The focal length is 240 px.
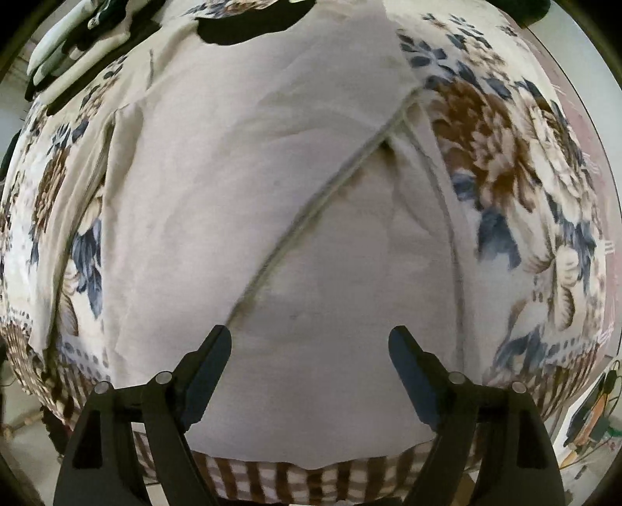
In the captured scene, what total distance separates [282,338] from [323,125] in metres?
0.183

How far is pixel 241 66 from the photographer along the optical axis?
20.2 cm

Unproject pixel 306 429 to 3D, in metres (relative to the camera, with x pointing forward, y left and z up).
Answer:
(0.172, 0.003, -0.142)

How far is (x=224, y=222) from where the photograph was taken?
18.8 cm

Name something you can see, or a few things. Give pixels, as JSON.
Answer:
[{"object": "floral bedspread", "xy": [517, 187]}]

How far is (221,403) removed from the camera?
0.173 metres

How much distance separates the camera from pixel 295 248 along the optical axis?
7.28 inches

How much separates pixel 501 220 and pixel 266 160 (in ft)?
0.809

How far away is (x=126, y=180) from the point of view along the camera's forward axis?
206 mm

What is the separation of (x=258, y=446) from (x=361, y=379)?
0.113 meters

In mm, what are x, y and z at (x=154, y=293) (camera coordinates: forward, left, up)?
(187, 142, -28)

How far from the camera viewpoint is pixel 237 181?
19.0 cm

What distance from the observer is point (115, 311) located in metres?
0.186

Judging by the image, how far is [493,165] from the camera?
20.4 cm

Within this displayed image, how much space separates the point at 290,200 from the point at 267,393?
15.7 cm
